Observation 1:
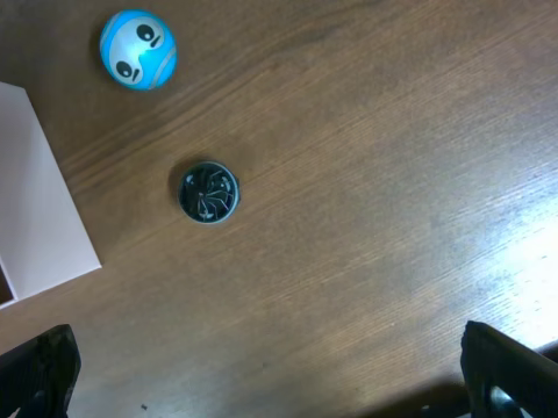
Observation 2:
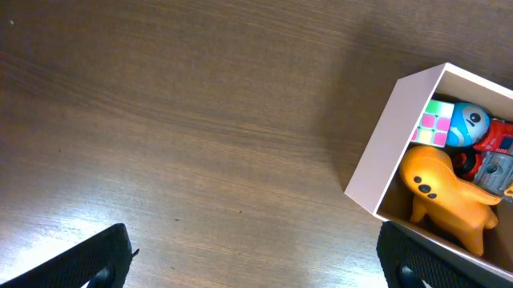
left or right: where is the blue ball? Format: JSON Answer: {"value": "right"}
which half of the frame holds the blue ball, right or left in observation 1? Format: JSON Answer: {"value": "left"}
